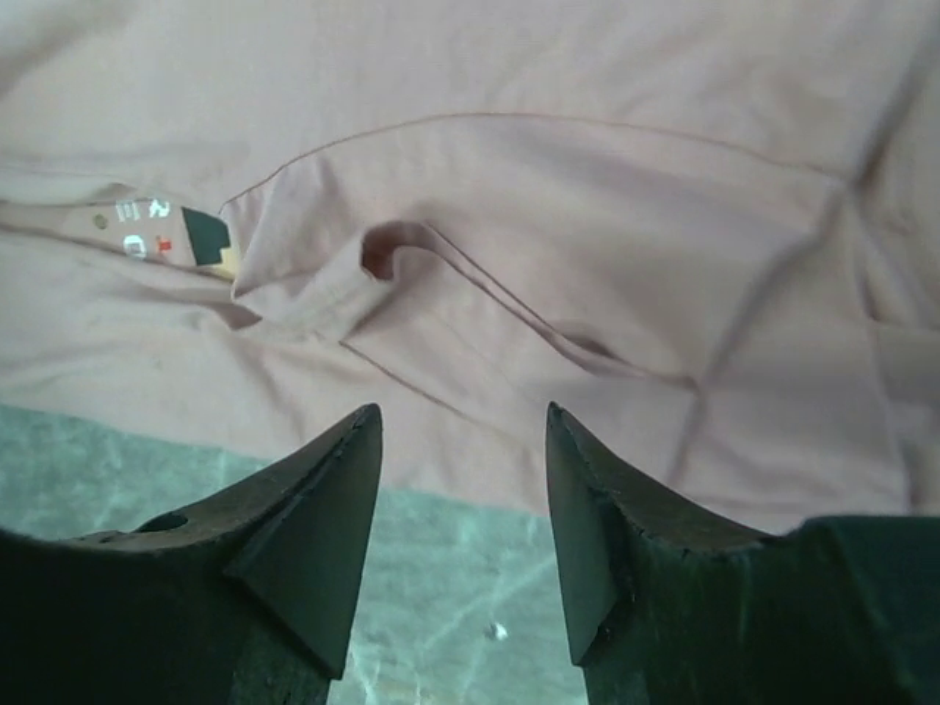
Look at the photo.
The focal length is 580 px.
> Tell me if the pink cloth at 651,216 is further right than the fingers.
Yep
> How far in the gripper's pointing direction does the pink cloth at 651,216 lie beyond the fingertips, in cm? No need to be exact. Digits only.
8
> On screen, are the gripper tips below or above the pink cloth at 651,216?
Below
